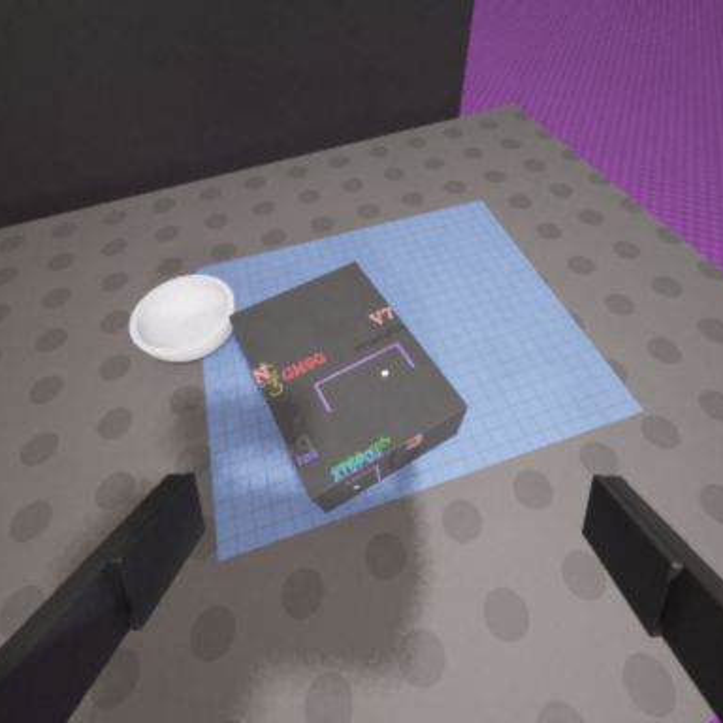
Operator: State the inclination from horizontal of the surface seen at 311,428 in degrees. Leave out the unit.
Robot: 0
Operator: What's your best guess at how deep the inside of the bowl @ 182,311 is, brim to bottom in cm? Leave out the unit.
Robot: 2.7
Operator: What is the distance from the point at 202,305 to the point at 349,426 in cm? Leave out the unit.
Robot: 20.3
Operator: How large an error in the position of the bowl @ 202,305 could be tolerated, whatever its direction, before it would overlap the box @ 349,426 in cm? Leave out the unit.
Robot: 1.2
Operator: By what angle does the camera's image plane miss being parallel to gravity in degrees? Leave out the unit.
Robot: 58
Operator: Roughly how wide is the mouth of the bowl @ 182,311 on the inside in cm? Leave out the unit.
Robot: 7.3
